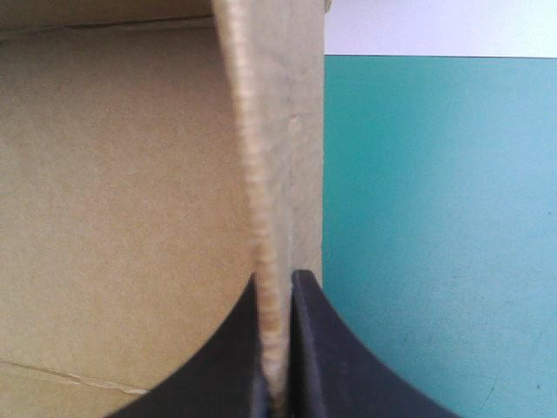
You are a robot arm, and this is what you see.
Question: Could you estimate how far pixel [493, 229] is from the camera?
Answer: Pixel [493, 229] sits about 18.2 in away.

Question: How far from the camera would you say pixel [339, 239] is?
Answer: Pixel [339, 239] sits about 20.6 in away.

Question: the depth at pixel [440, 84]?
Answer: That's 23.0 in.

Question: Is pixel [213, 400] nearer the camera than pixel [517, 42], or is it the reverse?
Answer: Pixel [213, 400], by the look of it.

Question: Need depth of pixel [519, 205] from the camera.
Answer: Roughly 18.3 in.

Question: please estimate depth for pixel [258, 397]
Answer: The depth is 2.5 in.

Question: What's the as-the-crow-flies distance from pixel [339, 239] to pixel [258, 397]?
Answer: 18.3 in

